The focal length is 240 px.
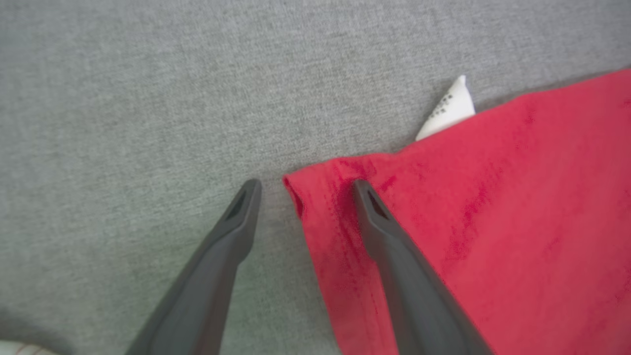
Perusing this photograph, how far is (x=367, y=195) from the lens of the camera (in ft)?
0.302

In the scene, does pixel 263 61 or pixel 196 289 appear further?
pixel 263 61

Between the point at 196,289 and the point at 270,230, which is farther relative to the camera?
the point at 270,230

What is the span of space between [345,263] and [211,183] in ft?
0.216

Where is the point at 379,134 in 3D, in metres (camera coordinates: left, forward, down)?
(-0.029, 0.104, -0.016)

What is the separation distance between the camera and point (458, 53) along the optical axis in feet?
0.356

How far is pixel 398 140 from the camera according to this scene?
10.5cm

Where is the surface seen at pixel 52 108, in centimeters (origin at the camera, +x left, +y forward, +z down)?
(10.8, 9.4, -2.6)

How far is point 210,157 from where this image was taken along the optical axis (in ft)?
0.323

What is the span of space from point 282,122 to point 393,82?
2.05 inches

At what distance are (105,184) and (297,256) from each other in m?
0.084

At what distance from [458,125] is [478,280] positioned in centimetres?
7.1

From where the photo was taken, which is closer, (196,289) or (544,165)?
(196,289)

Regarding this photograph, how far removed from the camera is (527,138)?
111 millimetres

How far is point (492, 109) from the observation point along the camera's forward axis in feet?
0.356

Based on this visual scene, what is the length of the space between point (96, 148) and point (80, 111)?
0.017 meters

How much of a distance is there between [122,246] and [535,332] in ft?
0.642

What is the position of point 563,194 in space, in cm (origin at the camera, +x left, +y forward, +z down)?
(-12.4, 11.3, 1.1)

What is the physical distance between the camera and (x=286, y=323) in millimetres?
102

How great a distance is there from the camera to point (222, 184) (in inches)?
3.89

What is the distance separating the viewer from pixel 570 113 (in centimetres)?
11.3
